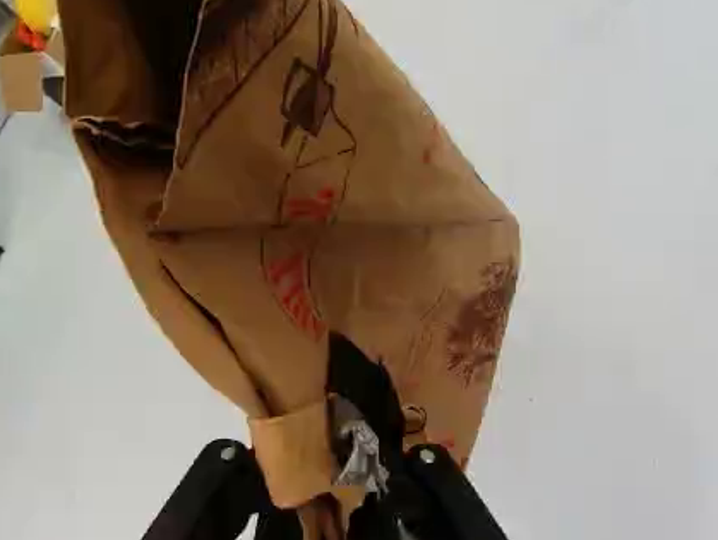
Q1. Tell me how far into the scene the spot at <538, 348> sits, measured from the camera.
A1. about 0.87 metres

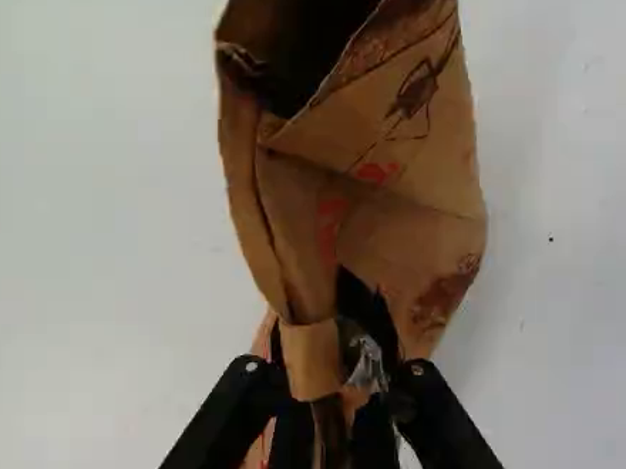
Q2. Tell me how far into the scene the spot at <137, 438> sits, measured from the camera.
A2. about 0.60 metres

